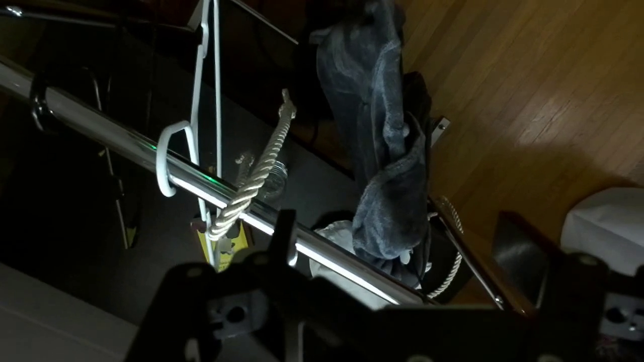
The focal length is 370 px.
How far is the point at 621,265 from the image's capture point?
1.092 m

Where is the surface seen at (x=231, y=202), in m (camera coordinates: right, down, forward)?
(-0.070, 0.015, 0.279)

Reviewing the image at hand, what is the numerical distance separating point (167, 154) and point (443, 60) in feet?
3.176

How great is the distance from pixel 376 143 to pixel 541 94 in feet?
3.055

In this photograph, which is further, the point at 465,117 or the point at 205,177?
the point at 465,117

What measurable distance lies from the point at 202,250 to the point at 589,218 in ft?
3.818

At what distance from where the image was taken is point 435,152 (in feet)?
3.823

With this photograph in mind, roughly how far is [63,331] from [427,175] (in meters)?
0.941

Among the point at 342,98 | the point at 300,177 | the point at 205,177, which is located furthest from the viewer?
the point at 300,177

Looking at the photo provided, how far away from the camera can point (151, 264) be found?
2.739 ft

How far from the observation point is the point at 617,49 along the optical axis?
1072 mm

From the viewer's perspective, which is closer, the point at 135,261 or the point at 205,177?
the point at 205,177

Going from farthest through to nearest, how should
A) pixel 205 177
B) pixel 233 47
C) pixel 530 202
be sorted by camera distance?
1. pixel 530 202
2. pixel 233 47
3. pixel 205 177

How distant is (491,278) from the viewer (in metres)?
0.556

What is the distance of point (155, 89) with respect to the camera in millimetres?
660

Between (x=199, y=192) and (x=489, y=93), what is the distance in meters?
1.041

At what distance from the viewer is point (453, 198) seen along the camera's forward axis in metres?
1.218

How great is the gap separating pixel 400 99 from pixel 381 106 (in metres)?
0.027

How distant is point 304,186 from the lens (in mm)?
730

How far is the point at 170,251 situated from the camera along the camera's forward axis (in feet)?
2.705

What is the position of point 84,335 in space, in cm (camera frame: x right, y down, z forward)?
(-58.1, 36.9, 89.5)

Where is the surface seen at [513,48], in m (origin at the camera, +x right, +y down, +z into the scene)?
(0.546, -0.387, 1.063)

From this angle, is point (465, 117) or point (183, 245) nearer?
point (183, 245)
